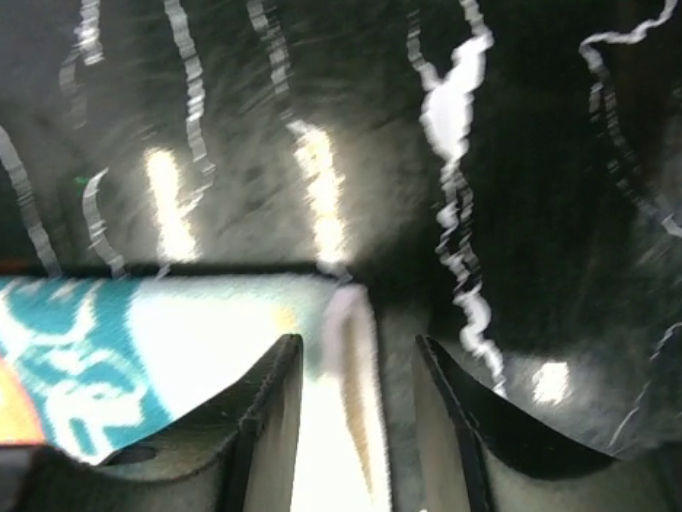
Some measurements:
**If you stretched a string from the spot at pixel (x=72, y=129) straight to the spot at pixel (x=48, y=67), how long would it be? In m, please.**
0.018 m

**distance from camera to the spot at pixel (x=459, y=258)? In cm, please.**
14.6 cm

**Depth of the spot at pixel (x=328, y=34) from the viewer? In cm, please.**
13.8 cm

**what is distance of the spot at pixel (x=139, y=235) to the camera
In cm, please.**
17.6 cm

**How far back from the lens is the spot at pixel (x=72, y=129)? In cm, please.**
17.1 cm

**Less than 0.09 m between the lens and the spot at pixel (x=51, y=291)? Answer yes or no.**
no

